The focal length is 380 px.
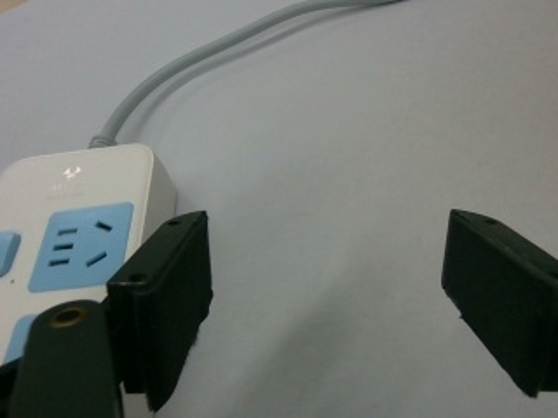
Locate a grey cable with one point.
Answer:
(185,60)

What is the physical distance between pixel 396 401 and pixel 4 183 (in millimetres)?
180

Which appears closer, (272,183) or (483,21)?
(272,183)

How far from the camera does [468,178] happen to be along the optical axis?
17.2 cm

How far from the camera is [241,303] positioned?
0.505 ft

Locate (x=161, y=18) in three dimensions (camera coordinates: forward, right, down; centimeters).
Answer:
(28.1, -8.6, -14.1)

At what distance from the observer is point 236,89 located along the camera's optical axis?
8.89 inches

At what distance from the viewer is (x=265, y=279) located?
0.519 feet

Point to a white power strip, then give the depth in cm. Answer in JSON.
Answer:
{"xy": [40, 253], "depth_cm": 14.3}

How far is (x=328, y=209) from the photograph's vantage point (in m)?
0.172

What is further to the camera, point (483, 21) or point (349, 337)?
point (483, 21)

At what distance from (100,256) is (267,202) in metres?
0.074

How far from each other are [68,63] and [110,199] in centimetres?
16.4

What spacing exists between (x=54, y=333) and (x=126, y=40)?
0.259 metres

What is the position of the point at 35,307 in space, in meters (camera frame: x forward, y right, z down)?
(0.132, -0.083, 0.034)

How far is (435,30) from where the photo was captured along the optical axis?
0.236 meters

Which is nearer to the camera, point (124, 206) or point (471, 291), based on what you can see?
point (471, 291)

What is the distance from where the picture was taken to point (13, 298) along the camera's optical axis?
13.5 centimetres

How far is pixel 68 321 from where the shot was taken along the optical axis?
0.218ft
